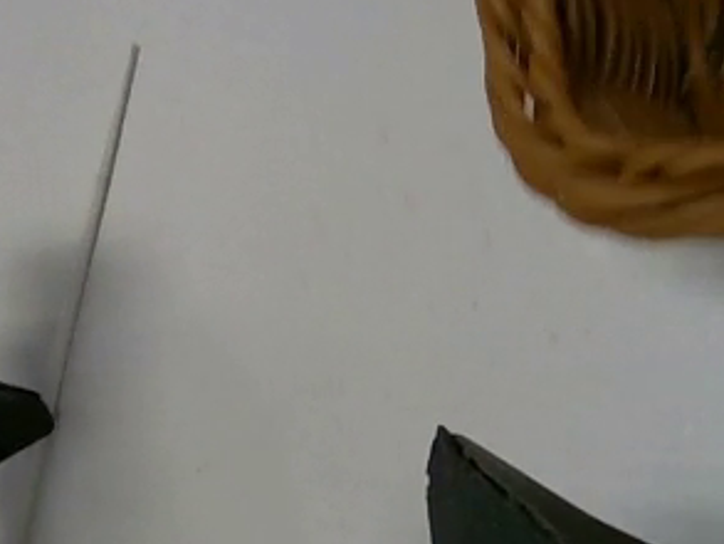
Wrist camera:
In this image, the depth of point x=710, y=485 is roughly 226 mm.
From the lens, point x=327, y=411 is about 295 mm away.
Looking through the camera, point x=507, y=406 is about 257 mm away.
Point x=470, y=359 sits 265 mm from the camera.
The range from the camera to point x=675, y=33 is 222 mm.
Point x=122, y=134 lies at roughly 361 mm from the camera.
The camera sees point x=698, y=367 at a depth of 229 mm.
